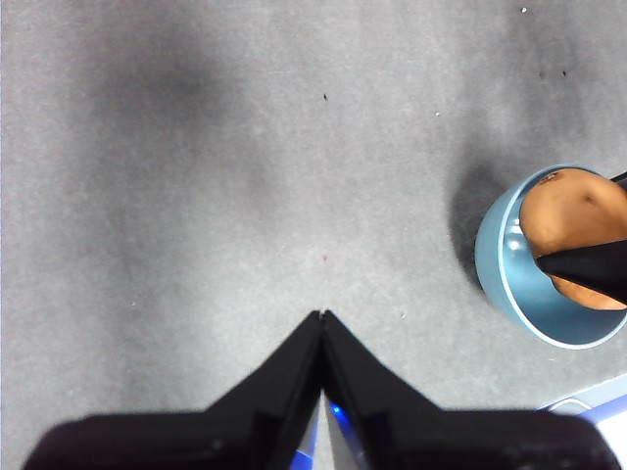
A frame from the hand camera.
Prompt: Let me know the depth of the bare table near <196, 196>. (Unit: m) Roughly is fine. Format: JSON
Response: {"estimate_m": 0.28}

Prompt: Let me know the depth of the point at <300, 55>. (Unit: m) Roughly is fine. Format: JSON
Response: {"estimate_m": 0.31}

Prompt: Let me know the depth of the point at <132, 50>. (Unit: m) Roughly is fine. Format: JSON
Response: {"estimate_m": 0.27}

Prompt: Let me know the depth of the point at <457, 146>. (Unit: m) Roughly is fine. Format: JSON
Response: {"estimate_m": 0.34}

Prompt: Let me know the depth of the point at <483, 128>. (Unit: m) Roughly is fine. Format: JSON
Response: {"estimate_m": 0.35}

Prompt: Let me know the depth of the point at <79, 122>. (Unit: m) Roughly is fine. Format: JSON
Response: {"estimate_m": 0.26}

